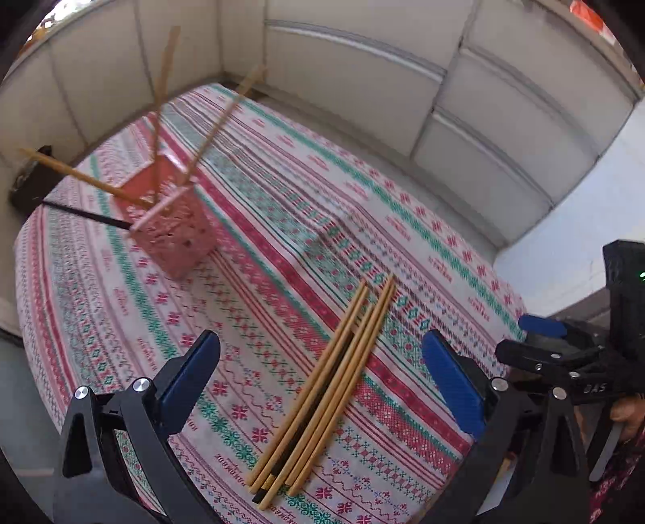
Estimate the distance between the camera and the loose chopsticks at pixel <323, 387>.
0.217 meters

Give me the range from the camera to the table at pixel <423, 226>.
0.317 meters

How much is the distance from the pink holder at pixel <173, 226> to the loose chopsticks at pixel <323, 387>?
0.200 meters

